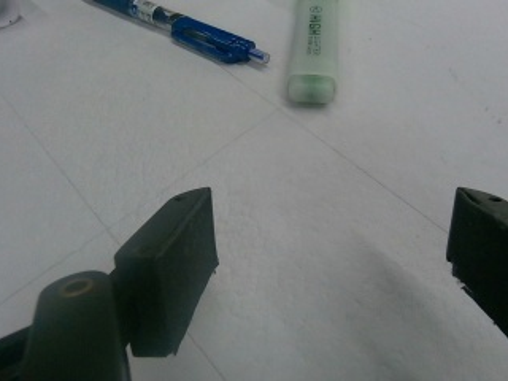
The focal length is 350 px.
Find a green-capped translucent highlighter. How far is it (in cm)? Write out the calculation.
Pixel: (315, 67)
Opposite edges: (292, 51), (337, 51)
Apparent span = 337 - 292 = 45 px
True span ≈ 2.3 cm
Distance = focal length · true span / apparent span = 350 · 2.3 / 45 = 17.9 cm
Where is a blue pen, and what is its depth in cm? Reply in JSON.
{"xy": [226, 46], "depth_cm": 18.5}
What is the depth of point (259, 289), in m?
0.124
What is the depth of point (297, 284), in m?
0.125
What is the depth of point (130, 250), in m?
0.067
